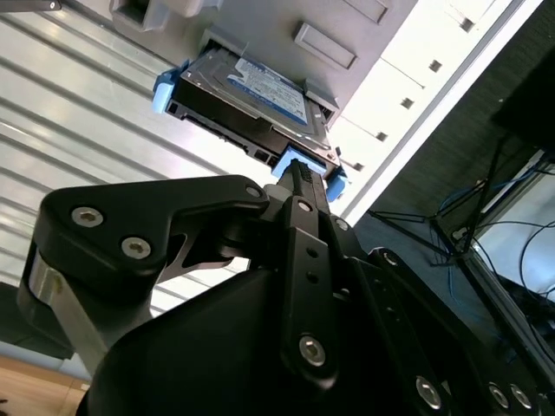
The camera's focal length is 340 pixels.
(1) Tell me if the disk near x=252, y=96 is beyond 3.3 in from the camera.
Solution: yes
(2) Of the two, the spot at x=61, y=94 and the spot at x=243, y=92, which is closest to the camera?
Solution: The spot at x=243, y=92 is in front.
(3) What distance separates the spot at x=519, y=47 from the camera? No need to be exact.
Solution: Its depth is about 41 in.
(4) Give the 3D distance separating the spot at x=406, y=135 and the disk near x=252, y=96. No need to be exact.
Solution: My estimate is 8 in.
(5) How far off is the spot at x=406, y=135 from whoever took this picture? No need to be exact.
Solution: Its depth is about 14 in.
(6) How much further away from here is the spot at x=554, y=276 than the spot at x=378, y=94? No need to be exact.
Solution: My estimate is 40 in.
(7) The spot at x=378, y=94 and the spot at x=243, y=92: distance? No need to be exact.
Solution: 7 in
